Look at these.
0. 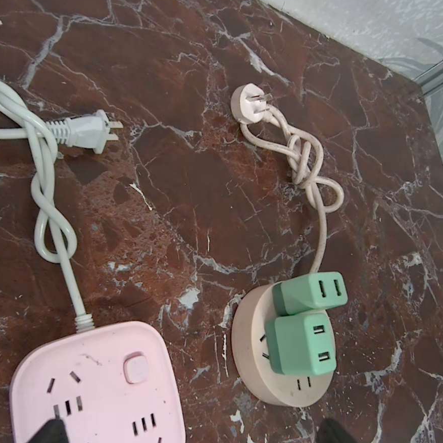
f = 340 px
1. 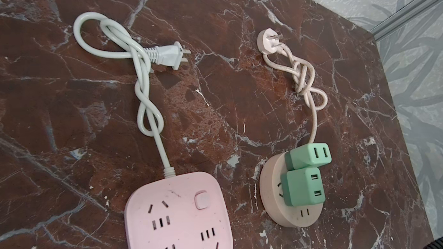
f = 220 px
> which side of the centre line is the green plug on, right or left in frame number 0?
right
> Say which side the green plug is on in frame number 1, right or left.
right
